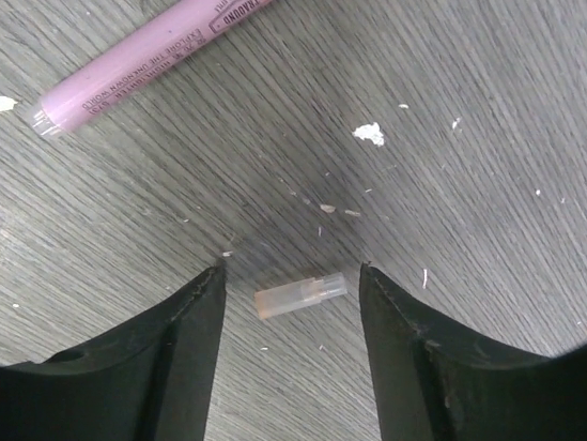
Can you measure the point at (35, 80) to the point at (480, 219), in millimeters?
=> About 148 millimeters
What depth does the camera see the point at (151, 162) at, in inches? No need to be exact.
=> About 5 inches
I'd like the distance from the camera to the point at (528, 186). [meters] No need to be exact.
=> About 0.15 meters
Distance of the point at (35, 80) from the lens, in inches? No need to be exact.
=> About 4 inches
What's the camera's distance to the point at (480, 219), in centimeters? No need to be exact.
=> About 15 centimeters
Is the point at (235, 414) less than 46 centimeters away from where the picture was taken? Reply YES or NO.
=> YES
